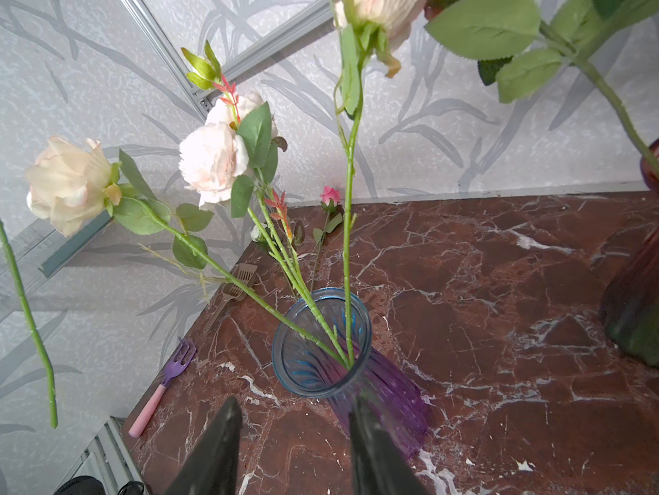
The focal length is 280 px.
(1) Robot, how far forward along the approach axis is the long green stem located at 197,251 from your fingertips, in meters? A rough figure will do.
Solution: 0.18 m
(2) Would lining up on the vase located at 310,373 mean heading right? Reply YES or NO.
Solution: YES
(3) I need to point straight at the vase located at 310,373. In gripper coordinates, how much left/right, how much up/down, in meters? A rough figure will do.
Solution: right: 0.02 m / down: 0.14 m
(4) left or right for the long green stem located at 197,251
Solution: left
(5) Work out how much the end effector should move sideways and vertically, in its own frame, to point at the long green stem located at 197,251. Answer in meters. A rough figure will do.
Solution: left: 0.09 m / down: 0.03 m
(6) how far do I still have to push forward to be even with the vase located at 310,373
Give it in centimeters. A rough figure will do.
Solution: 13 cm
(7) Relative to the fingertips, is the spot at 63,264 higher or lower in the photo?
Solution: higher
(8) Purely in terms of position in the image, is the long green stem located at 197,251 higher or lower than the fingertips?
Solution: higher
